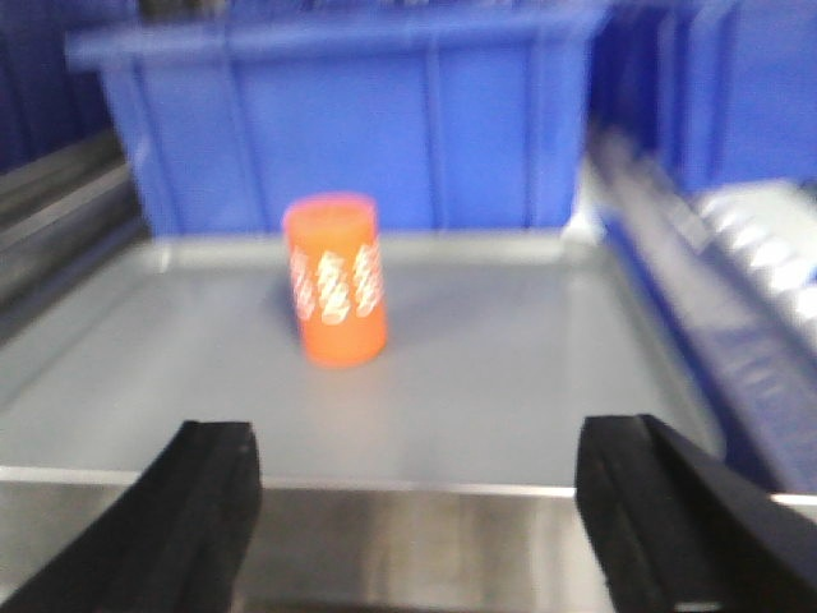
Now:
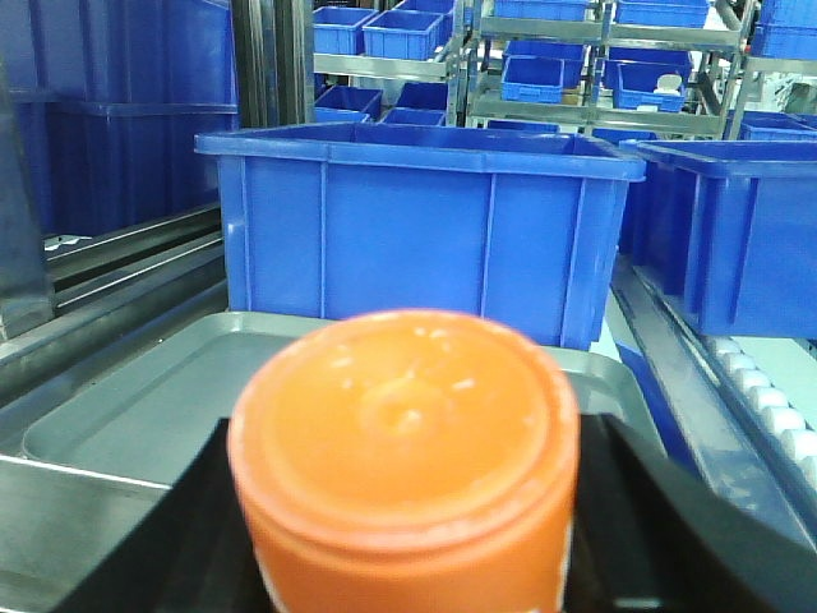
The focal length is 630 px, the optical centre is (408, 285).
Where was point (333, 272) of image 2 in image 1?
[265, 183]
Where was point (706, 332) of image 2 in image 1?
[691, 187]
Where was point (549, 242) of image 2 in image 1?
[509, 113]
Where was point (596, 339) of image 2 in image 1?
[573, 218]
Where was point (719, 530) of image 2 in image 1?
on the gripper
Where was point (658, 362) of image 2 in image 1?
[643, 236]
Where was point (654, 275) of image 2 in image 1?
[628, 132]
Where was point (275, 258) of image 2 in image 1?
[193, 175]
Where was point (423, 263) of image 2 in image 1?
[366, 159]
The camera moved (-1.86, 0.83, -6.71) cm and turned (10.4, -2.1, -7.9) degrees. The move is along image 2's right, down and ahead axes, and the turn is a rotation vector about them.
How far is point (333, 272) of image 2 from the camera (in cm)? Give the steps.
Same point in image 1: (265, 183)
Lens distortion: small
Corrected for the turn = (265, 183) rotated by (-10.4, 2.1, 7.9) degrees = (298, 282)
Shift in x = 298 - 333 = -35 px
Pixels from centre = 298 - 408 = -110 px
Depth = (focal length * move right - pixels from centre * move ahead) / shift = (630 * (-1.86) - (-110) * (-6.71)) / (-35) = (-1171.8 - 738.1) / (-35) = -1909.9 / (-35) = 54.6 cm
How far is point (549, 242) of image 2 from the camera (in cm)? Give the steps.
Same point in image 1: (509, 113)
Lens distortion: small
Corrected for the turn = (509, 113) rotated by (-10.4, 2.1, 7.9) degrees = (544, 247)
Shift in x = 544 - 549 = -5 px, too small to triangulate
Depth by eye: about 50.9 cm
